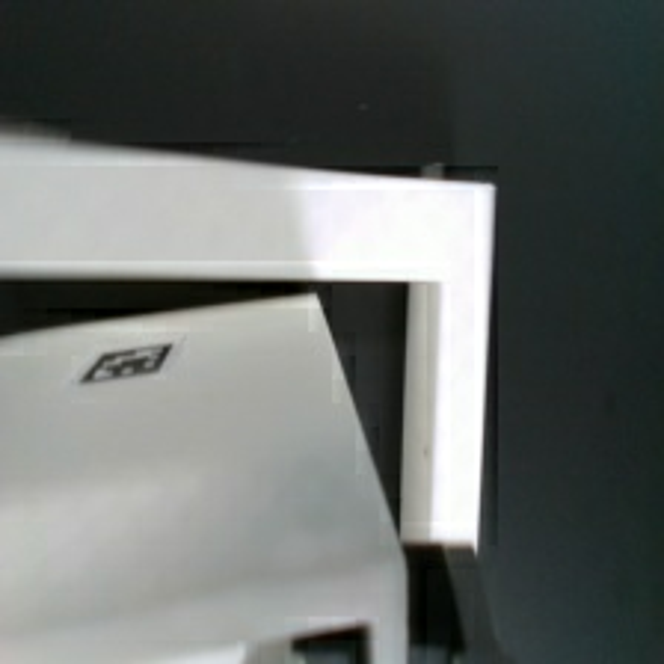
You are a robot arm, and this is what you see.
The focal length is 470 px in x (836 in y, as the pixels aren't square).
<question>Depth-wise, pixel <226, 268> or pixel <591, 75>: which comes first?</question>
<answer>Pixel <226, 268></answer>
<question>how much farther is pixel <487, 508> compared to pixel <377, 185>
Use cm.</question>
<answer>Approx. 6.0 cm</answer>
<question>does pixel <502, 125> sit closer to the lens than pixel <268, 179> does
(yes/no)</question>
<answer>No</answer>
<question>What's the depth of pixel <570, 277> in this frame in cm?</question>
<answer>Approx. 21.9 cm</answer>
<question>Estimate the distance that separates pixel <487, 508> and pixel <226, 268>. Use cm.</question>
<answer>Approx. 14.0 cm</answer>
<question>distance from pixel <268, 179> to pixel <377, 185> in cm?</question>
<answer>Approx. 3.8 cm</answer>
